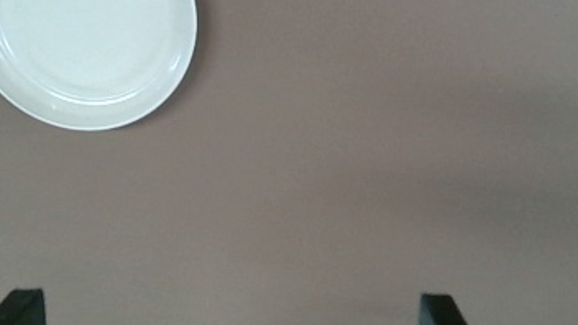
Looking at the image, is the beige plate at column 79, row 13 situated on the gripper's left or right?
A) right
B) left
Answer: B) left
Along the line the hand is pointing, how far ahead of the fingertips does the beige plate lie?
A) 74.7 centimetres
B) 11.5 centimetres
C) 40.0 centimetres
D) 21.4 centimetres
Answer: C) 40.0 centimetres
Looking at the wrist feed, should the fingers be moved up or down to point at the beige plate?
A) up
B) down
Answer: A) up
